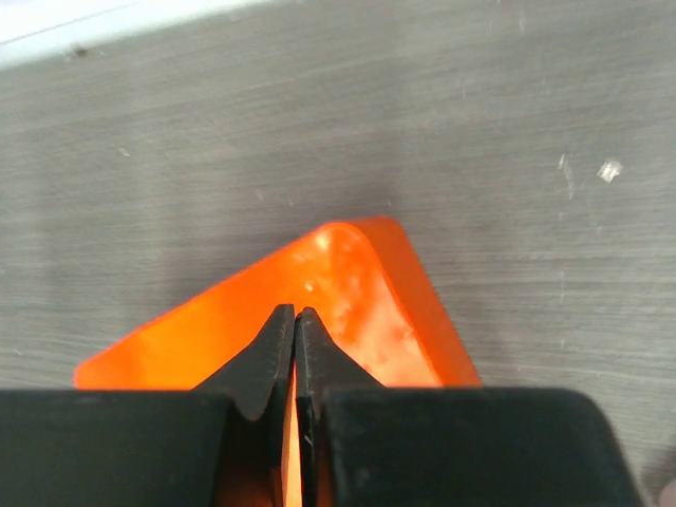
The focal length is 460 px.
How far back from the lens is pixel 502,315 (cm)? 23.6 centimetres.
camera to pixel 177,285 distance pls
Give it in cm. 30.3 centimetres from the camera.
What's the z-distance of pixel 634,351 from the camera (cm)? About 21.9 centimetres.
which is nearer, pixel 639,169 or pixel 389,407 Pixel 389,407 sits closer.
At what distance from the camera does pixel 77,64 appear (cm)? Estimated at 31.2 centimetres.
what is distance of pixel 660,154 to the camera
Give it in cm. 20.7 centimetres or so.
Say how far pixel 389,407 is from pixel 639,169. Give it in cm. ~22.4 centimetres
